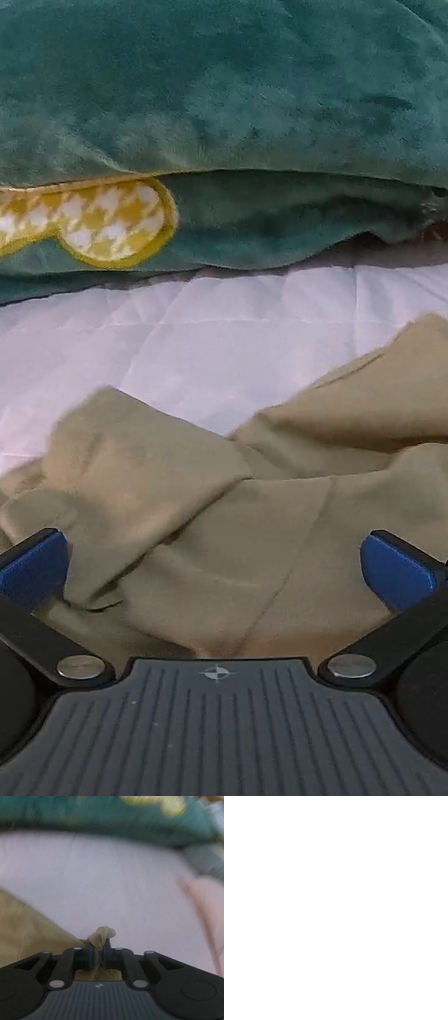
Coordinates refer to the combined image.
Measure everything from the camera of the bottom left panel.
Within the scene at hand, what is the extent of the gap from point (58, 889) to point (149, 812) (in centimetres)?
31.7

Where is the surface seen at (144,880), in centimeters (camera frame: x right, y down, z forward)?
(8.2, -6.9, 34.4)

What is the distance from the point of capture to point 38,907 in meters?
0.20

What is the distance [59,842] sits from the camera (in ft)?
1.06

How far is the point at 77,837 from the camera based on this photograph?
362mm

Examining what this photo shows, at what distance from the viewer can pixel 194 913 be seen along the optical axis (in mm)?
339

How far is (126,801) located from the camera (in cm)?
28.0

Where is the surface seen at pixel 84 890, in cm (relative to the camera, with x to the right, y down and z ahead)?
(-5.1, -3.2, 25.8)

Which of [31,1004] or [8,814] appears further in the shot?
[8,814]

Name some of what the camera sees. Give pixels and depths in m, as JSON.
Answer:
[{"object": "pink cushion", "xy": [219, 913], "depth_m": 0.293}]

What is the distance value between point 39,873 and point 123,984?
10.31 inches

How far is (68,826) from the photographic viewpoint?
304 mm

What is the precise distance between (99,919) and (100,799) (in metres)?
0.28

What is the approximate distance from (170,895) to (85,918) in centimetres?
23.6

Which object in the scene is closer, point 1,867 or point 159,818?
point 1,867

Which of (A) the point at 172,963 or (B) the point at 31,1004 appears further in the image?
(A) the point at 172,963

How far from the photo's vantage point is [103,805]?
0.28m

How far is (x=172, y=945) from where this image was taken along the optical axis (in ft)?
0.83
